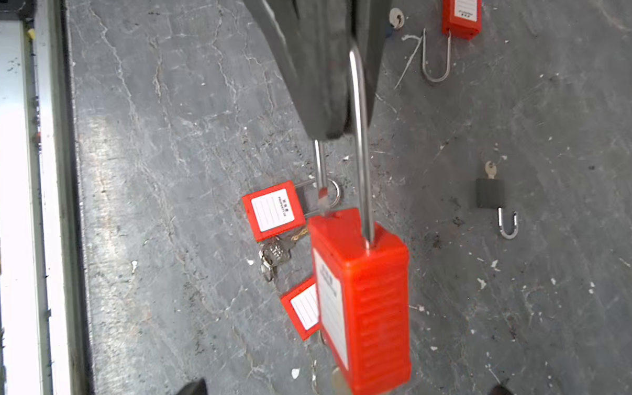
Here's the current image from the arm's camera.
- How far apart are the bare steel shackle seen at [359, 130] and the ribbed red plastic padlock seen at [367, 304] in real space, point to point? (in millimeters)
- Around 46 millimetres.
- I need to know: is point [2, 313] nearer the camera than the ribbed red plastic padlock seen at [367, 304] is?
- No.
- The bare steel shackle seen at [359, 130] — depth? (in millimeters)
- Around 90 millimetres.
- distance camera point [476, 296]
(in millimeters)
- Around 347 millimetres.
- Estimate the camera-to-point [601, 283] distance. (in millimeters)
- Around 375 millimetres.
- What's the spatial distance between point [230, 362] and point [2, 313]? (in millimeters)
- Around 170 millimetres.
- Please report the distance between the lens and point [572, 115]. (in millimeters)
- Around 401 millimetres.
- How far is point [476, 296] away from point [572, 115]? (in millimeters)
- Around 245 millimetres.
